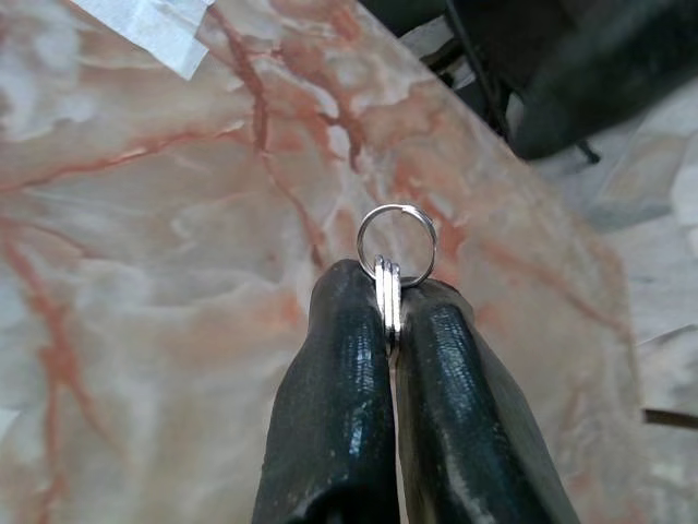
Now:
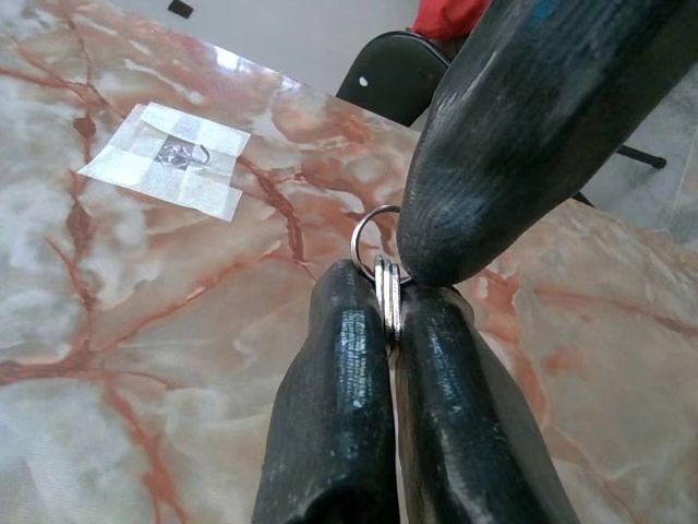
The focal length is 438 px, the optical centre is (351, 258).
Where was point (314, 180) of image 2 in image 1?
[292, 64]
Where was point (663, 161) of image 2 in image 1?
[598, 158]
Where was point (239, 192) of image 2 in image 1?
[204, 49]
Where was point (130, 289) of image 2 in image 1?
[48, 125]
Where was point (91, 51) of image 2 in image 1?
out of view
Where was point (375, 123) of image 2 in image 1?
[367, 24]
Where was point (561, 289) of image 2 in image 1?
[500, 249]
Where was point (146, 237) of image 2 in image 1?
[78, 65]
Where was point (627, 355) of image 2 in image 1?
[538, 322]
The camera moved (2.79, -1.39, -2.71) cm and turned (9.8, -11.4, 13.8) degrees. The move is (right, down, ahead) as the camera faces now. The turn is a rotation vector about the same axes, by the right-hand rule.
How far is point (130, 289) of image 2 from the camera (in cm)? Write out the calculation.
In image 1: (48, 125)
Lens distortion: small
Corrected for the turn = (48, 125) rotated by (-9.8, 11.4, -13.8) degrees = (156, 269)
Disparity in x = 156 − 130 = 26 px
Pixels from centre = 156 − 351 = -195 px
Depth = (focal length × move right − pixels from centre × move ahead) / disparity = (438 × 2.79 − (-195) × (-2.71)) / 26 = (1222.02 − 528.45) / 26 = 693.57 / 26 = 26.7 cm
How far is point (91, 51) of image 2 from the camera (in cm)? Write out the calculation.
In image 1: out of view, so can't triangulate
Estimated depth ≈ 37.6 cm
